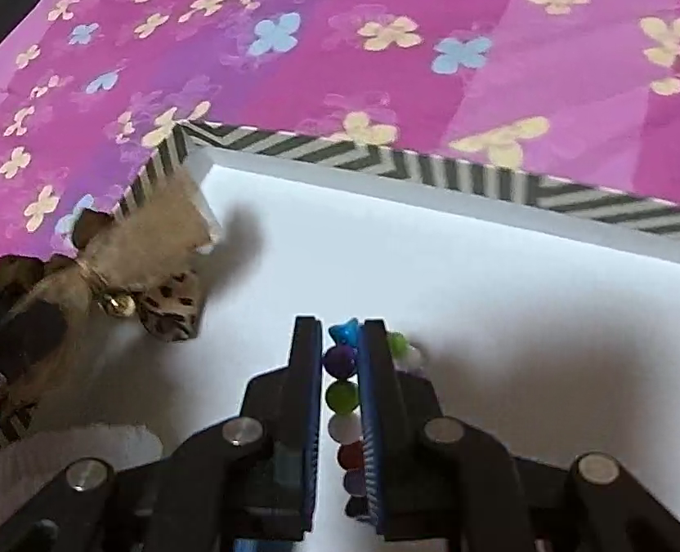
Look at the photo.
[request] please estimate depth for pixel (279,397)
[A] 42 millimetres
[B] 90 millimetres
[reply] [B]
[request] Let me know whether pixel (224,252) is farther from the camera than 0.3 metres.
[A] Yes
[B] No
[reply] [B]
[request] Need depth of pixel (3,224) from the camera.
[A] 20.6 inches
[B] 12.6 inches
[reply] [B]
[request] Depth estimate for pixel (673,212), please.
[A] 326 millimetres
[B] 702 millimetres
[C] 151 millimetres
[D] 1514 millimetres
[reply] [C]
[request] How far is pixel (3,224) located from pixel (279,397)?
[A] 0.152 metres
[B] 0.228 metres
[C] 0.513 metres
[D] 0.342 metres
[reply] [D]
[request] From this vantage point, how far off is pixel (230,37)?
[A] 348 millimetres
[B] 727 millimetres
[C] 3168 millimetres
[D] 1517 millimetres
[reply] [A]
